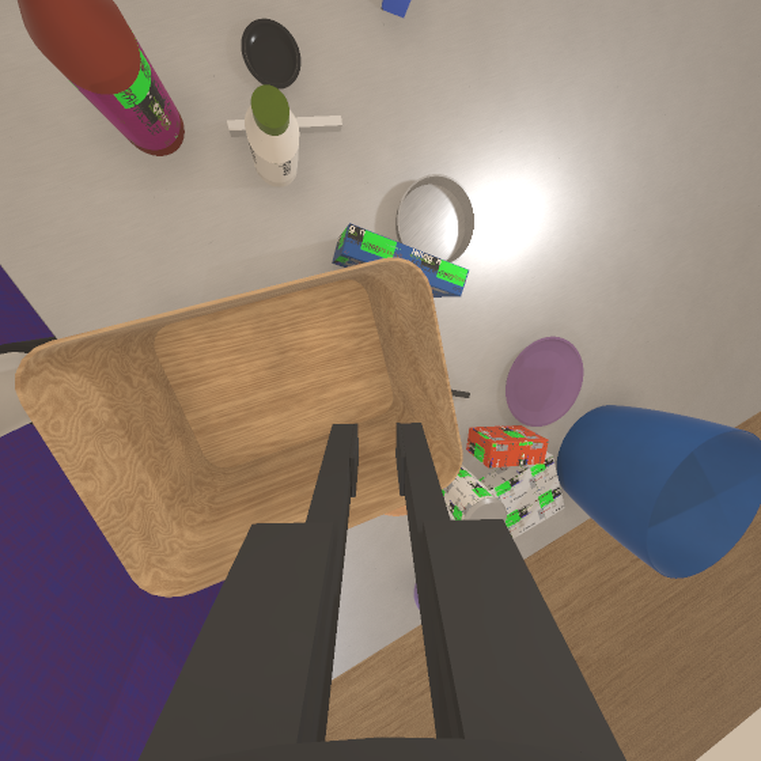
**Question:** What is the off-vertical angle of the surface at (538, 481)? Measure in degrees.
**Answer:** 90

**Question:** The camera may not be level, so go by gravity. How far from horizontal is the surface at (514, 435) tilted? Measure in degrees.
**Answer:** 89

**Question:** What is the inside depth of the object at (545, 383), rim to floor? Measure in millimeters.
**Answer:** 9

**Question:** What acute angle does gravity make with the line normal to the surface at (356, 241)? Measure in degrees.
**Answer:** 0

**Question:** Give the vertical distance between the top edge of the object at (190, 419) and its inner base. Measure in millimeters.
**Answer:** 199

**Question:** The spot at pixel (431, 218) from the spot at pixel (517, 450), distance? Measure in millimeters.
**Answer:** 354

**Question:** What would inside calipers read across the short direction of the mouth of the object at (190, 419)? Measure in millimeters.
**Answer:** 198

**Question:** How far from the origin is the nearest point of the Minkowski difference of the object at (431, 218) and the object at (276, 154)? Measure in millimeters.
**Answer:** 125

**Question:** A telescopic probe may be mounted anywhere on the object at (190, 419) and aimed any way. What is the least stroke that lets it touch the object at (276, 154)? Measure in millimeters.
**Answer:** 114

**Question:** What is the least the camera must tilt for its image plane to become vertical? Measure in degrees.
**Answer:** 69

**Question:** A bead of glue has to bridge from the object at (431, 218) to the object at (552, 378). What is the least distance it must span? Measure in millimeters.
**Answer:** 179

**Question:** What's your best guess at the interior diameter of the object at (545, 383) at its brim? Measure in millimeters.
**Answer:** 146

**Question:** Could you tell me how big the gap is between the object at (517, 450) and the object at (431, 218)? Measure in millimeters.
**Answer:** 254

